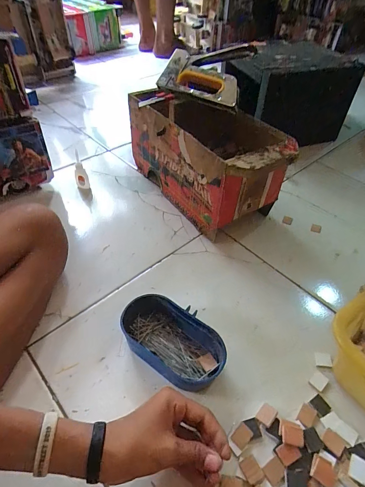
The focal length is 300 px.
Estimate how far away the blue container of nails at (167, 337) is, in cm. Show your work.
Edges: (129, 303), (218, 375)
Real size ≈ 16.4 cm
Apparent size = √((218 - 129)² + (375 - 303)²) = 114 px
Distance = focal length · real size / apparent size = 300 · 16.4 / 114 = 43.2 cm
